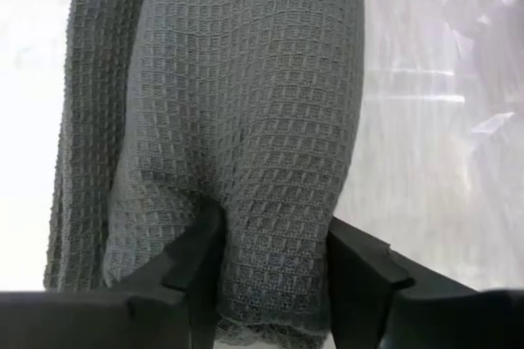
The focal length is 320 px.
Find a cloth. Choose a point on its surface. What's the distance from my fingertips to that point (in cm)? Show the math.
Where the fingertips would meet: pixel (264, 229), depth ≈ 11.0 cm
Cloth: pixel (215, 73), depth ≈ 9.8 cm
Ahead = object depth − fingertip depth = 9.8 − 11.0 = -1.2 cm
Right of the fingertips ≈ -1.6 cm
Down from the fingertips ≈ -4.9 cm
Straight-line distance = √(ahead² + right² + down²) = √((-1.2)² + (-1.6)² + (-4.9)²) = 5.3 cm
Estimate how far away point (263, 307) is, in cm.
7.9
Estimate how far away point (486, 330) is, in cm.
3.9
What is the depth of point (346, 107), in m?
0.09
